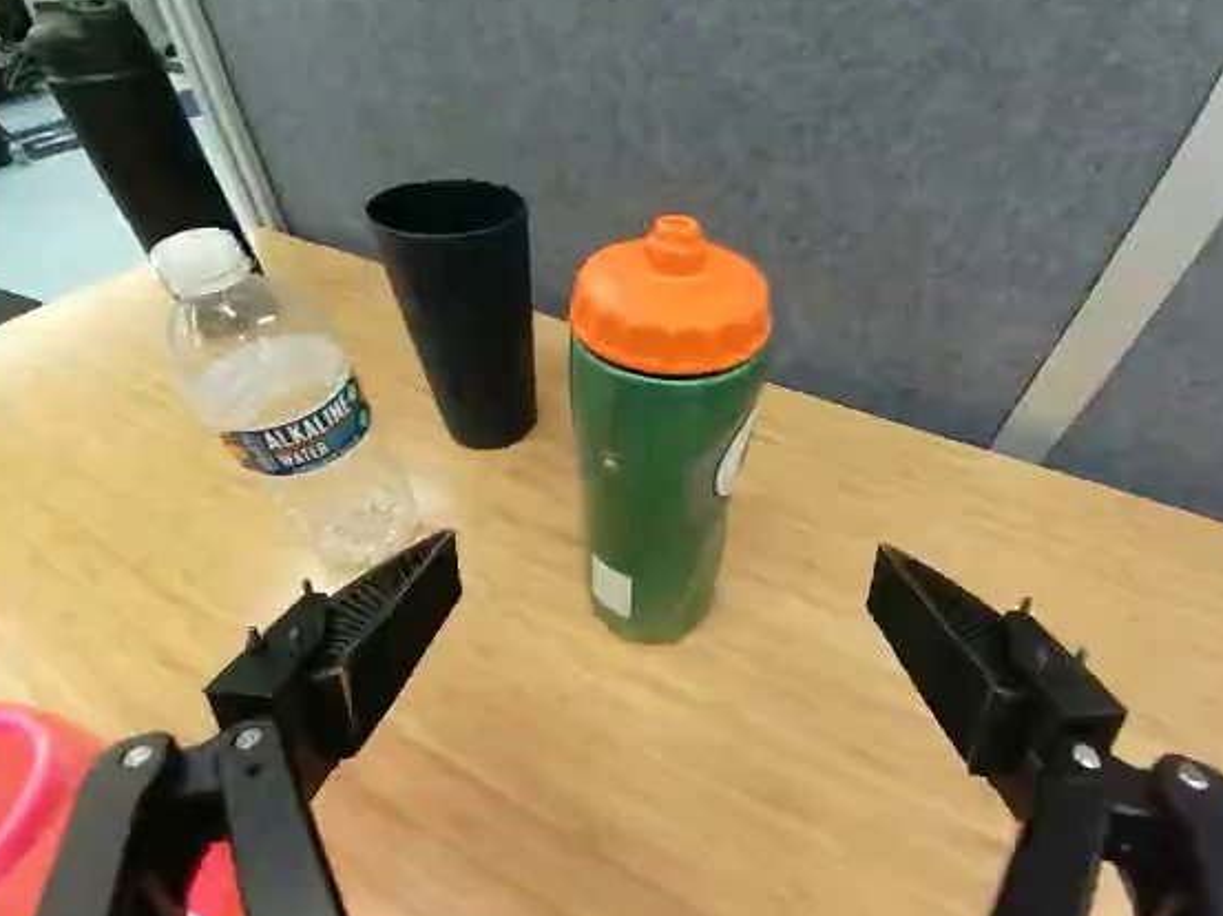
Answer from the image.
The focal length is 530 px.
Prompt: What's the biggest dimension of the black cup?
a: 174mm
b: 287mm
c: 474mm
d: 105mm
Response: a

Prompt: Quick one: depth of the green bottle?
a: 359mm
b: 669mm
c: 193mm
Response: c

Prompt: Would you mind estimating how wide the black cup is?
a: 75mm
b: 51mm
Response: a

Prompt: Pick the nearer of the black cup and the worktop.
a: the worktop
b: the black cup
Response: a

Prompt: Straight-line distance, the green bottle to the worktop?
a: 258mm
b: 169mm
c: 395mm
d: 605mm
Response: b

